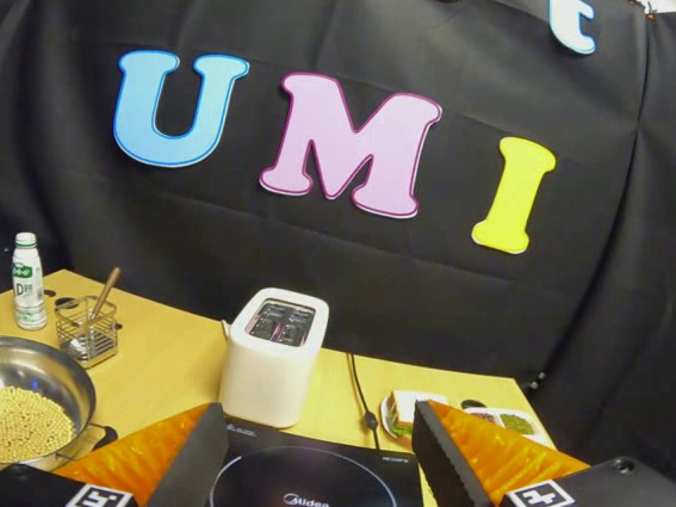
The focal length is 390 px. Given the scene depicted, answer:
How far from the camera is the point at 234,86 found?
2.693ft

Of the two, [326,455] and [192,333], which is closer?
[326,455]

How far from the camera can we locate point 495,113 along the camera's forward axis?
84.8 centimetres

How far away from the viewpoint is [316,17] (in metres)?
0.787

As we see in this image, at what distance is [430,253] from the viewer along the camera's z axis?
91.5 cm

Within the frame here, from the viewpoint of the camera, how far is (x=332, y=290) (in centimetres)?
93.6

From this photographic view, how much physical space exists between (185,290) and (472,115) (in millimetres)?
875

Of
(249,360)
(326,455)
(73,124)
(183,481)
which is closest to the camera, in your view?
(183,481)

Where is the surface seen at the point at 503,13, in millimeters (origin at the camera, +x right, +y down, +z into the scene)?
(470, -736, 794)

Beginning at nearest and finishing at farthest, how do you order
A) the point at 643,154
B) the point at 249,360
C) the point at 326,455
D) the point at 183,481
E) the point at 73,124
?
the point at 183,481
the point at 326,455
the point at 249,360
the point at 73,124
the point at 643,154

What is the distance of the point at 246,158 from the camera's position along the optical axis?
2.831 ft

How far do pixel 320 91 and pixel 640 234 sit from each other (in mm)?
981

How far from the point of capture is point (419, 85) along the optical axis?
833mm

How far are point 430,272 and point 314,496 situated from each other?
677mm

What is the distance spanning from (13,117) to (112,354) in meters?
0.736

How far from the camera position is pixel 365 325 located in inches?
37.63

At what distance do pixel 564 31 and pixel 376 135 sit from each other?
2.368 feet

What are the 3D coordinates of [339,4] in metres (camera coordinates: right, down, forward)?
(0.013, -0.704, 0.781)

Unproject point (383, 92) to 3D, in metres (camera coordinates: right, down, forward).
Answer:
(0.111, -0.426, 0.835)

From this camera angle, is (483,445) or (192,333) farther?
(192,333)

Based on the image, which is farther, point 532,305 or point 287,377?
point 532,305

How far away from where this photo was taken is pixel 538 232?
91.0cm

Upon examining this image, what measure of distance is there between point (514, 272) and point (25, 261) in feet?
3.578
